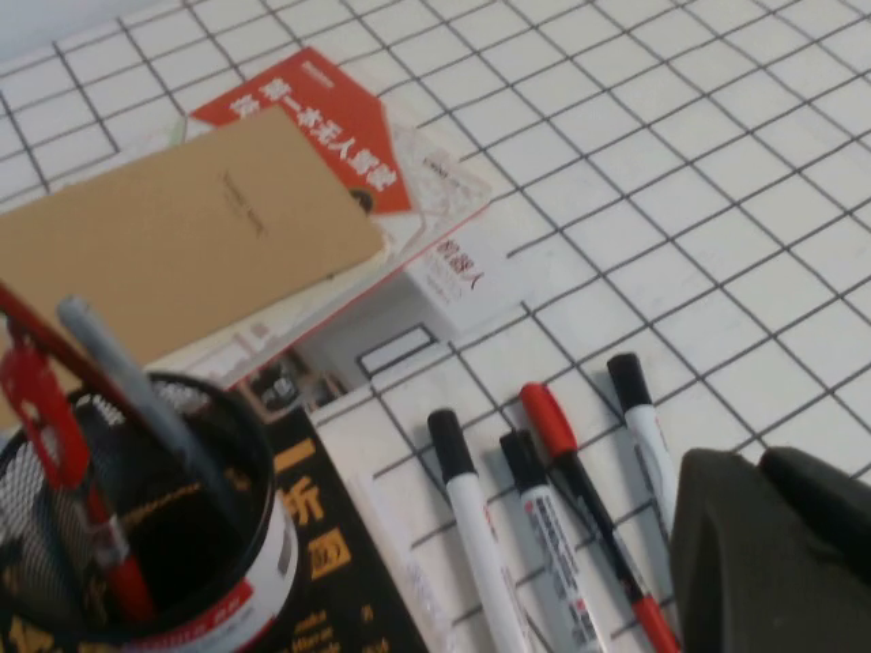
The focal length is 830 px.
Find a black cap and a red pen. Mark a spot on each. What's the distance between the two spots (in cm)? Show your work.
Black cap: at (623, 367), depth ≈ 40.8 cm
Red pen: at (542, 408), depth ≈ 40.2 cm
Difference in the image plane ≈ 4.5 cm
Depth difference = 40.8 − 40.2 = 0.6 cm
Total distance = √(difference in the image plane² + depth difference²) = √(4.5² + 0.6²) = 4.5 cm
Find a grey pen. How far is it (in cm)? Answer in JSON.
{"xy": [76, 316], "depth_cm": 25.3}
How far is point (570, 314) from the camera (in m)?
0.443
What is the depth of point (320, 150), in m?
0.486
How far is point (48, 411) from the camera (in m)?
0.258
